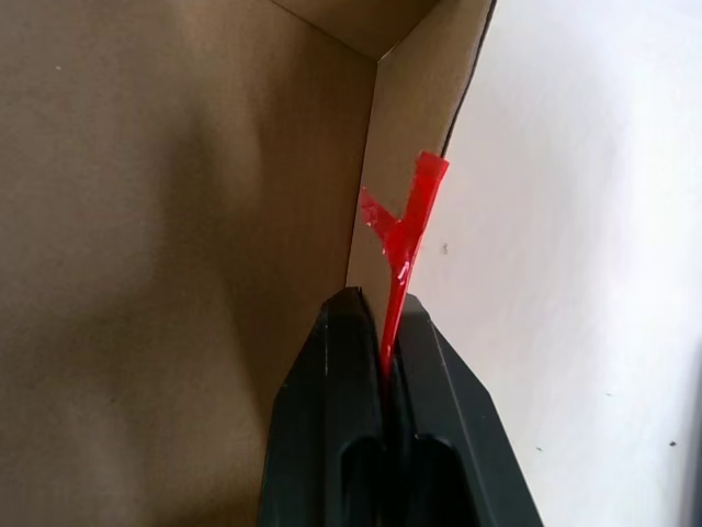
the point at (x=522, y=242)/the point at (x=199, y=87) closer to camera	The point at (x=199, y=87).
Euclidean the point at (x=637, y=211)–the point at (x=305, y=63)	13.0 centimeters.
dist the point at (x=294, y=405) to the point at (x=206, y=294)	5.2 centimeters.
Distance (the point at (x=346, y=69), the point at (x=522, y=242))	7.8 centimeters.
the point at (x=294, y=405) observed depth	6.0 centimeters.
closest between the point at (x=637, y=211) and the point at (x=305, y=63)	The point at (x=305, y=63).
